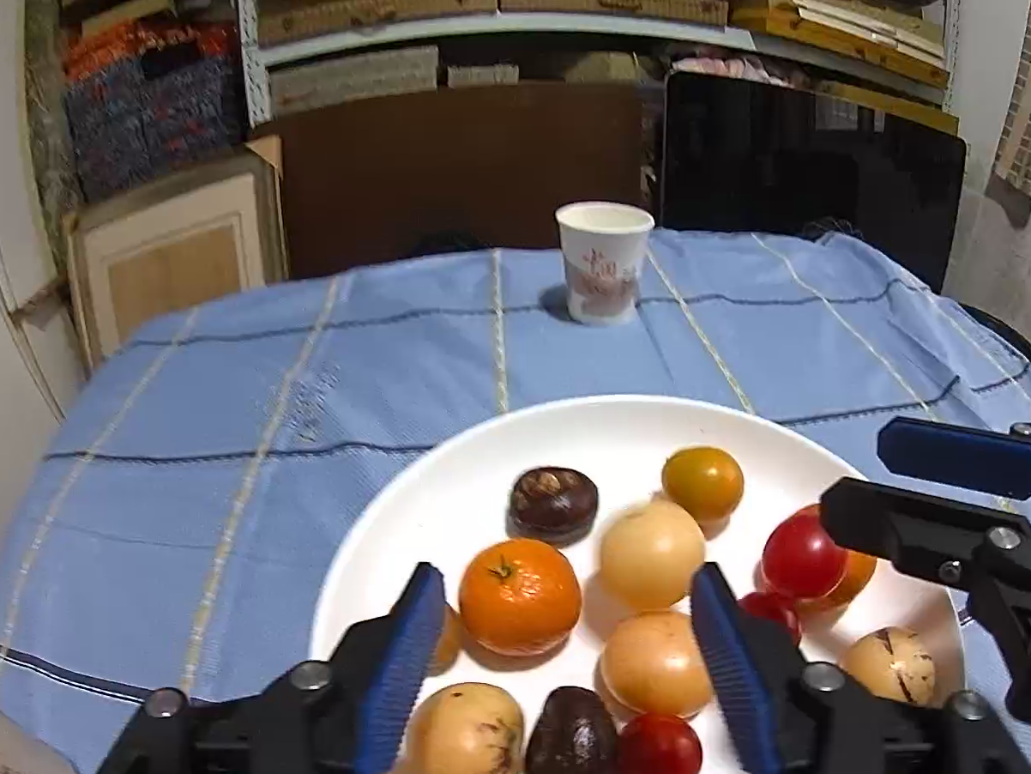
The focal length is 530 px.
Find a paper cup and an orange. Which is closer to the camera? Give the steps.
Paper cup: at (605, 240), depth ~ 35.2 cm
Orange: at (519, 592), depth ~ 17.7 cm
Comparison: 17.7 < 35.2
Closer to the camera: orange
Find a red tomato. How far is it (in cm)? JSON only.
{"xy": [657, 747], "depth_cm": 14.1}
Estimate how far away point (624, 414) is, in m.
0.27
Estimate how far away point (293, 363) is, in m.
0.36
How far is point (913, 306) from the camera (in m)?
0.43
